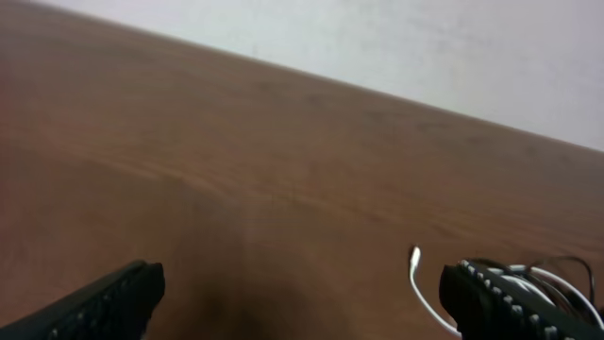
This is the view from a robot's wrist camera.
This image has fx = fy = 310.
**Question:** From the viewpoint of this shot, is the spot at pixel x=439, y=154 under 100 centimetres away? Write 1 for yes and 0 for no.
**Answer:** 1

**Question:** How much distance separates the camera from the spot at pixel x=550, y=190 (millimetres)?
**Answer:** 499 millimetres or so.

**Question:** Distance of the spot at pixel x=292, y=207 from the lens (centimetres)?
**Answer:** 32.5 centimetres or so.

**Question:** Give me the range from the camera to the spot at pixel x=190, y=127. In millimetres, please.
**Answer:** 379 millimetres or so.

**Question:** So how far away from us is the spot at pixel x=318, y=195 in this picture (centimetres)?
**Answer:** About 34.9 centimetres.

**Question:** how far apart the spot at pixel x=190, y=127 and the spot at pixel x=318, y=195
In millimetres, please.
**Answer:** Somewhere around 179 millimetres.

